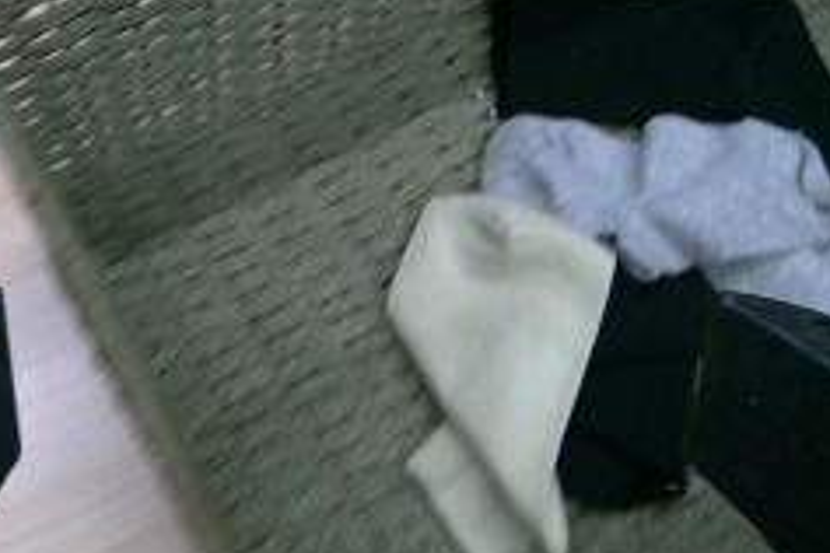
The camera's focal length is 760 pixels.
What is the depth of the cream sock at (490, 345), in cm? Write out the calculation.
True span ≈ 13.2 cm
Opposite edges: (458, 548), (513, 202)
Span in pixels = √((513 − 458)² + (548 − 202)²) = 350 px
Depth = focal length × true span / span in pixels = 760 × 13.2 / 350 = 28.7 cm
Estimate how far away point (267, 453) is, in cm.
28.6
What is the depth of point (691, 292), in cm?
29.7
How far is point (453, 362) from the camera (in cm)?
28.3
